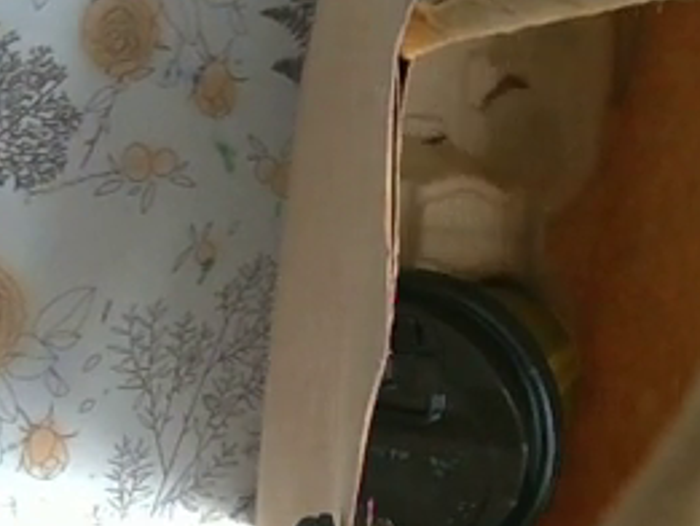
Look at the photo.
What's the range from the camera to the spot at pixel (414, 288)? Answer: 11.4 in.
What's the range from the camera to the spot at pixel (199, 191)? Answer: 15.2 in.
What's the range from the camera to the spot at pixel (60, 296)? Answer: 14.2 in.
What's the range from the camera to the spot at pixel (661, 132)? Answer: 13.6 in.
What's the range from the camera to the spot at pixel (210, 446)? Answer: 15.9 in.
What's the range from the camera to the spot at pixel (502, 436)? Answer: 11.2 in.
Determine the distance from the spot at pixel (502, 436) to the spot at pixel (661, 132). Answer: 4.8 in.
